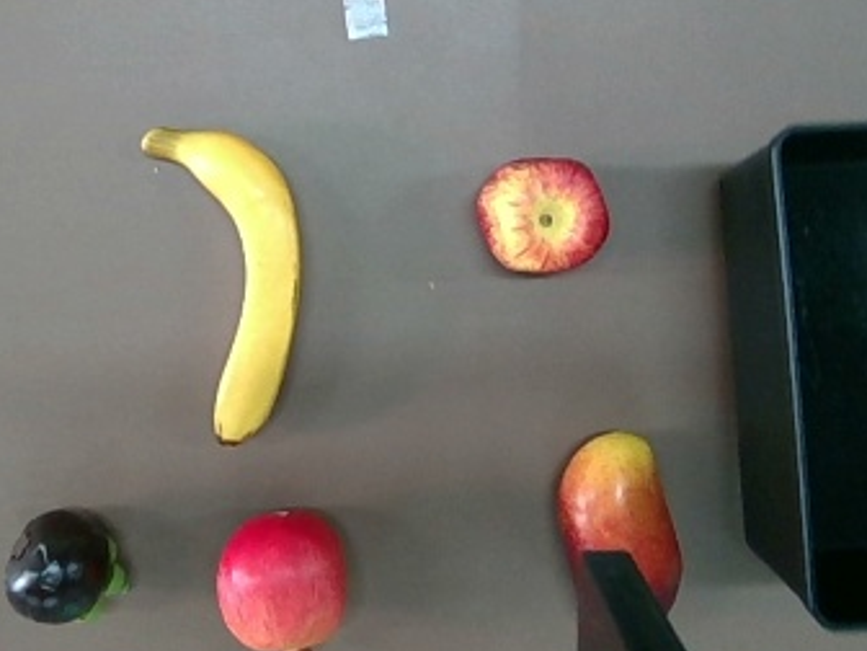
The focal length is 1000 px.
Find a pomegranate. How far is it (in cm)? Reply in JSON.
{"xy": [285, 582], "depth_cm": 55.5}
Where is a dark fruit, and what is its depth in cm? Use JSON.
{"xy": [63, 567], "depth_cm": 56.9}
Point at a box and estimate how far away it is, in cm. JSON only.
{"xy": [762, 373], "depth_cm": 54.6}
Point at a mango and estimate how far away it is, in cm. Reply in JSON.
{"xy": [623, 515], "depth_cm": 56.1}
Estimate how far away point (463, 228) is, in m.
0.607
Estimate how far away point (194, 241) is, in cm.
60.7
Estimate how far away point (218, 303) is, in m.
0.609
